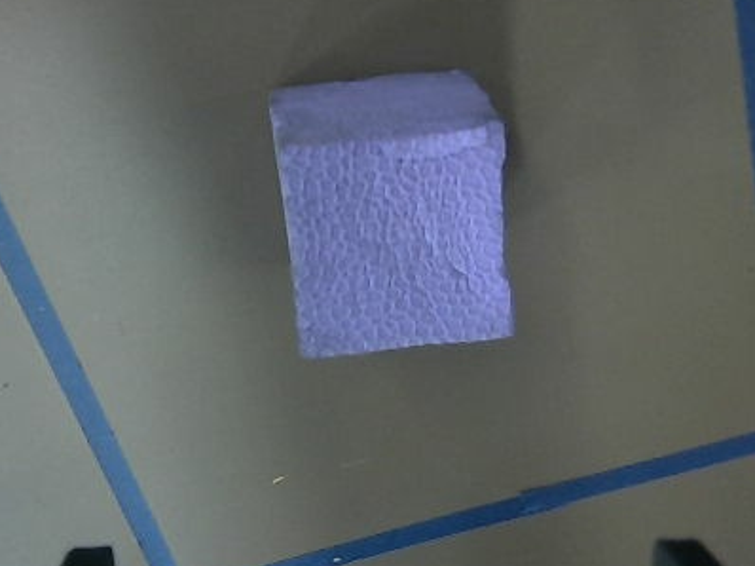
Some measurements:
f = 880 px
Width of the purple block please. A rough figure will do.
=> Approximately 5 cm.
